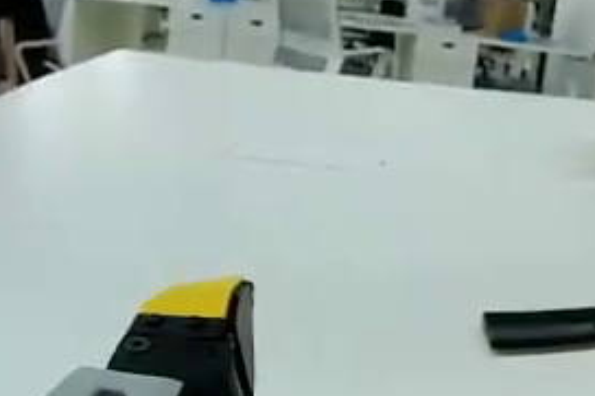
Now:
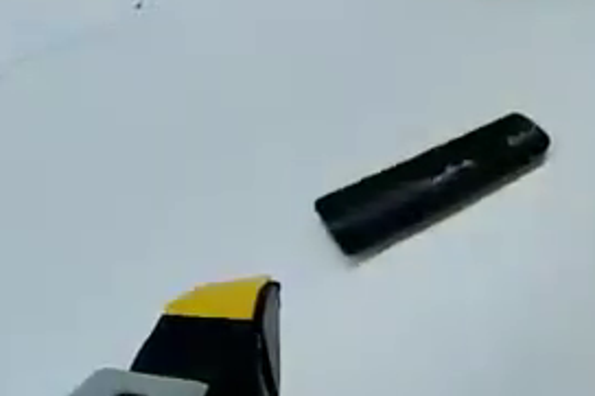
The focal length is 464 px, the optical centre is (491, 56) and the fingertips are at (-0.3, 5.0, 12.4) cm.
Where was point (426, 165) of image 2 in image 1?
[575, 316]
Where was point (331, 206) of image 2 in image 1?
[495, 319]
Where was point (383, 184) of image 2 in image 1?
[539, 318]
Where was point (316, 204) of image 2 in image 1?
[484, 315]
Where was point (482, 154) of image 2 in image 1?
out of view
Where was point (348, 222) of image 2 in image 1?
[505, 334]
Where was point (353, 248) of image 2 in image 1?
[501, 346]
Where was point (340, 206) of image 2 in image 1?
[502, 321]
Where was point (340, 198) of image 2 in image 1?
[504, 316]
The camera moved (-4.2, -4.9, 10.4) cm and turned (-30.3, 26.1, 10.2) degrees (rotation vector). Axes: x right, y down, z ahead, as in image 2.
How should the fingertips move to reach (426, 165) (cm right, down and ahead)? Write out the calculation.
Same point in image 1: (575, 316)
Lens distortion: too large to triangulate
Depth by eye: about 25.8 cm
Right of the camera: about -3.7 cm
Down from the camera: about 6.2 cm
From the fingertips = (right, down, depth) - fingertips = (-3.7, 6.2, 25.8) - (-0.3, 5.0, 12.4) = (-3.4, 1.2, 13.4) cm
Would closing now pinch that exact spot? no
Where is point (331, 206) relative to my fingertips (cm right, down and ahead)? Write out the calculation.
Same point in image 1: (495, 319)
Lens distortion: too large to triangulate
Depth by eye: about 22.3 cm
Right of the camera: about -8.3 cm
Down from the camera: about 7.8 cm
From the fingertips = (right, down, depth) - fingertips = (-8.3, 7.8, 22.3) - (-0.3, 5.0, 12.4) = (-8.0, 2.8, 9.9) cm
Would closing now pinch that exact spot? no
